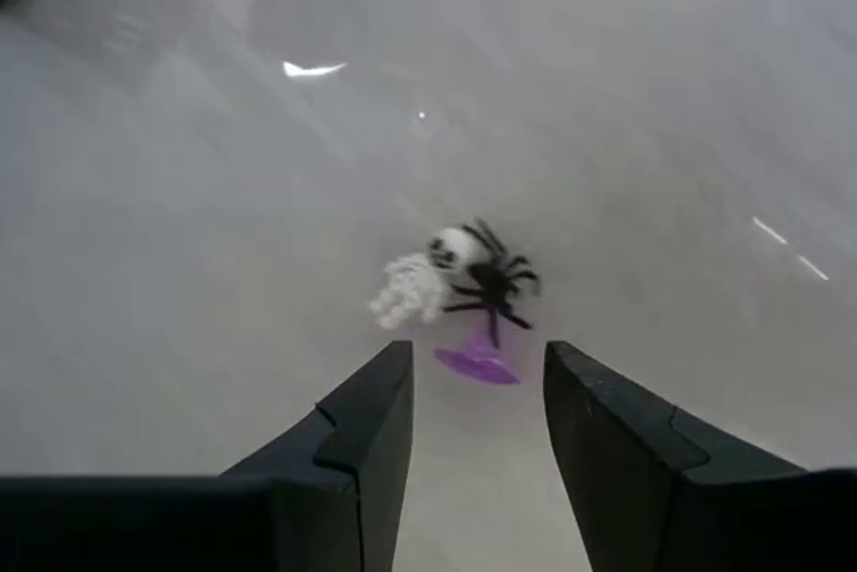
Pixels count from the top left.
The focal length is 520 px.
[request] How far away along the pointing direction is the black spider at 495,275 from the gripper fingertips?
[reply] Still 37 mm.
